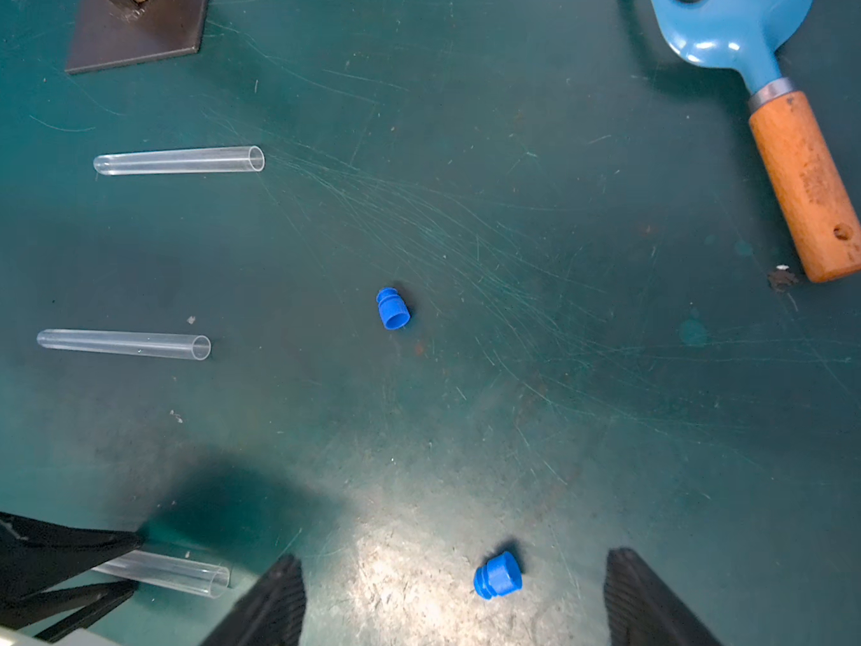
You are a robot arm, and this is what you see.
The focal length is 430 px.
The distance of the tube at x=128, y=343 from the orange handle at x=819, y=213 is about 41.0 centimeters.
